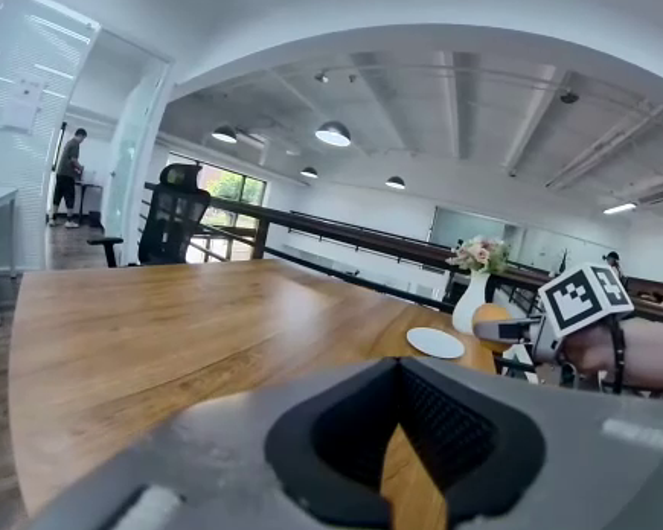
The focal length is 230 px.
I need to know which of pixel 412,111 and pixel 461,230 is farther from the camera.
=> pixel 461,230
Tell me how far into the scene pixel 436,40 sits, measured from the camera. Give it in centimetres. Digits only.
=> 82
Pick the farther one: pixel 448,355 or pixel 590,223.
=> pixel 590,223
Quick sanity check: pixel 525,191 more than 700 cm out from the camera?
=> no
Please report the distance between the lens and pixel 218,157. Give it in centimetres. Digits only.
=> 545
